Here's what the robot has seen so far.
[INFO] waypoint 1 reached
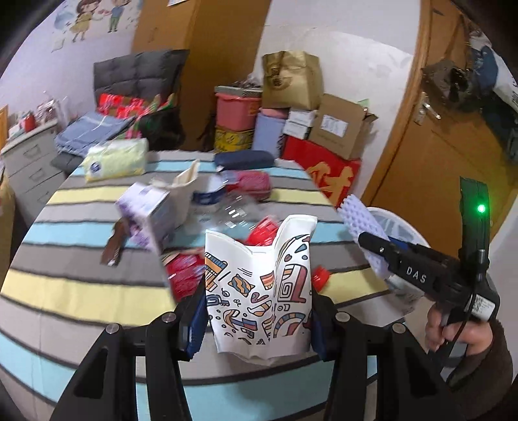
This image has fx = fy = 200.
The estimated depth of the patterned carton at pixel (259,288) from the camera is 94 millimeters.
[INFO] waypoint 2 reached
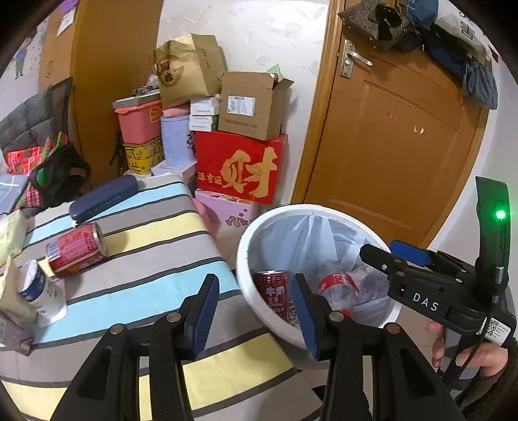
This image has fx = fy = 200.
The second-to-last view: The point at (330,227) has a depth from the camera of 322 millimeters.
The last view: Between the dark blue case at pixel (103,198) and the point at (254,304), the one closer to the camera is the point at (254,304).
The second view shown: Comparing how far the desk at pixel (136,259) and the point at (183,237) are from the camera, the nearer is the desk at pixel (136,259).
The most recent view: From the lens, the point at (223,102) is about 681 millimeters away.
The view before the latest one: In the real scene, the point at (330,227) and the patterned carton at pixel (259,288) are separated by 261 millimeters, point to point.
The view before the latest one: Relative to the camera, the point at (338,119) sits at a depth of 749 millimeters.
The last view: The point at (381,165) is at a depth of 737 millimeters.
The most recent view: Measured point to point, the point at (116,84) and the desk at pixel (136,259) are 999 millimeters apart.
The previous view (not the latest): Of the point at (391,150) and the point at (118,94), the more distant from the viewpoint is the point at (391,150).
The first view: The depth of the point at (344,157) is 806 millimeters.
